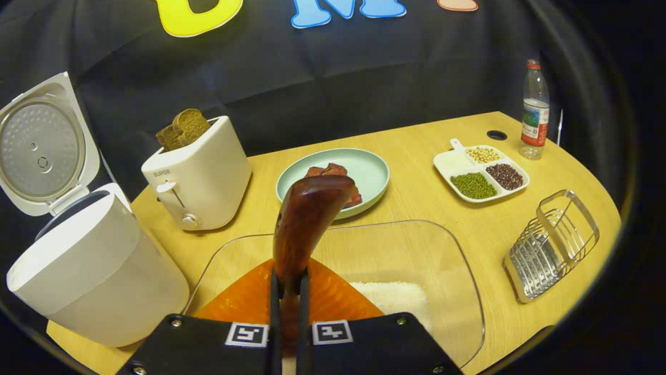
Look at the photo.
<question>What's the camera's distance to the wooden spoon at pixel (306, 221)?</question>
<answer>0.090 m</answer>
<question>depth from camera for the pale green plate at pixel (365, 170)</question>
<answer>0.439 m</answer>
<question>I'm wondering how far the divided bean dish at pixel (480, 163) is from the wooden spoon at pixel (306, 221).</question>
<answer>0.402 m</answer>
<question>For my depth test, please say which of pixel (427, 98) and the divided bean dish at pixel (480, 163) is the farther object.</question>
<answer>Pixel (427, 98)</answer>
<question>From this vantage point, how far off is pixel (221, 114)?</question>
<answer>0.596 m</answer>
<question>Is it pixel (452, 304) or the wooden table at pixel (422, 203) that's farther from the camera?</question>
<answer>The wooden table at pixel (422, 203)</answer>
